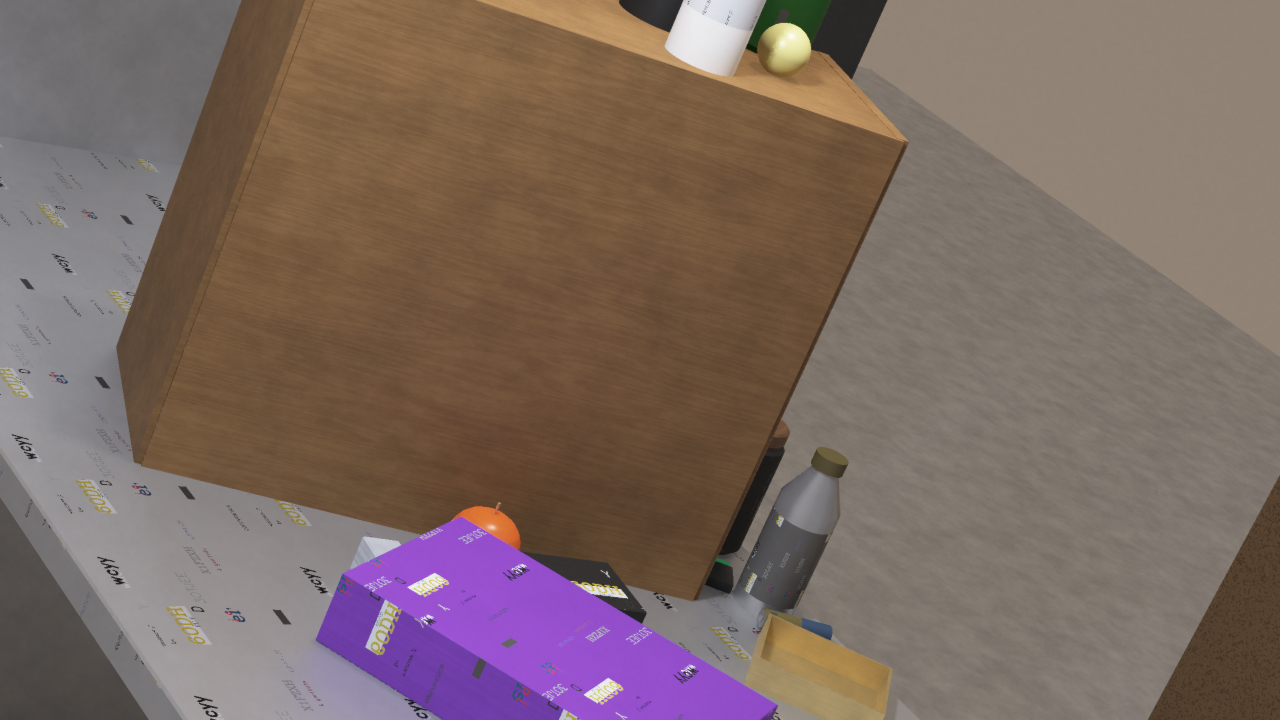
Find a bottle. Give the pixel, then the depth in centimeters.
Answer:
(793, 537), 222.4 centimeters

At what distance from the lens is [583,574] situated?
2118 millimetres

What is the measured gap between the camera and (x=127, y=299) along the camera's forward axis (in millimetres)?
2334

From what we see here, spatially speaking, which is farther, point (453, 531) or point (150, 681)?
point (453, 531)

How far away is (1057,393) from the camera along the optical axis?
5.946 m

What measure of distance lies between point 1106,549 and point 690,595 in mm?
3020

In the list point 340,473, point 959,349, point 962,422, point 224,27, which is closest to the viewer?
point 340,473

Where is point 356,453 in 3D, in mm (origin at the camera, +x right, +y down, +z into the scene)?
(-228, 75, 2085)

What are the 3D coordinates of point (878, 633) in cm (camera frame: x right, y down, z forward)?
(39.4, 45.2, 428.3)

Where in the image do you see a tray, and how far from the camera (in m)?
[817,674], 2.186 m

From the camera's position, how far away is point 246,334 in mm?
2016

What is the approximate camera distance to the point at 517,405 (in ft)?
6.897

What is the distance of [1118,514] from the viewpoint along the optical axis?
209.97 inches

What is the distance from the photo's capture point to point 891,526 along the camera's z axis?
475.3 centimetres

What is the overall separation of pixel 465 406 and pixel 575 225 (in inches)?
6.91

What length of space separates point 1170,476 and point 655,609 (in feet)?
12.191

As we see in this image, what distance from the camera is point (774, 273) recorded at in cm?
210.7

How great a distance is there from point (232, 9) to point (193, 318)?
2.382 ft

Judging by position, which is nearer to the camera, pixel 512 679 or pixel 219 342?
pixel 512 679
